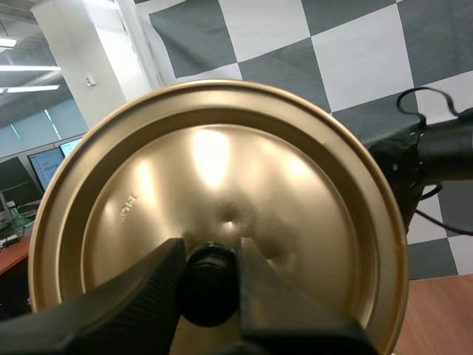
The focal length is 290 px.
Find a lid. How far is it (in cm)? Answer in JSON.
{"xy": [222, 162], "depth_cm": 14.7}
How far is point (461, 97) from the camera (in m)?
0.526
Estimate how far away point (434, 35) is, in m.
0.516
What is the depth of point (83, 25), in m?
4.003
